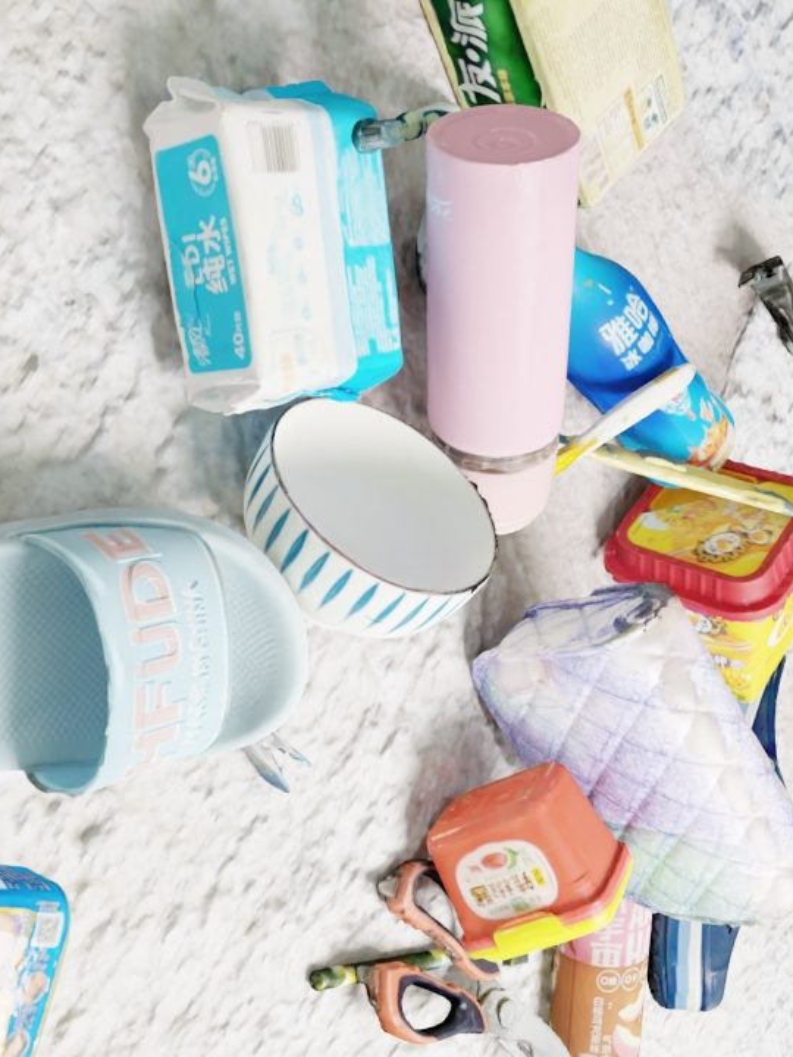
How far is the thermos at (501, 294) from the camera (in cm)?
62.9
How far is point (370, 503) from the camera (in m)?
0.57
